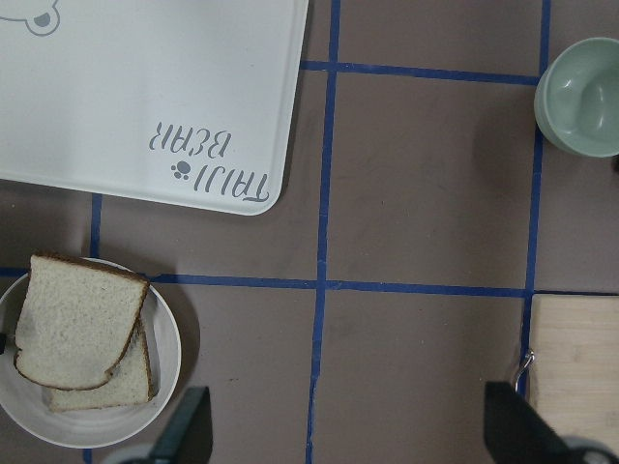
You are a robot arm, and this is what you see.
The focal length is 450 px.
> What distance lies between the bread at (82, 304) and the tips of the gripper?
About 35.9 centimeters
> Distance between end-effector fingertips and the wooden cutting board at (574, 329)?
About 43.4 centimeters
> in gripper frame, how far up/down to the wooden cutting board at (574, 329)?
Down 8.5 centimeters
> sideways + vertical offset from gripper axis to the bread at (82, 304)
Left 23.4 centimeters / down 4.2 centimeters
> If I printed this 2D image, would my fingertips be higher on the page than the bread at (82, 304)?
No
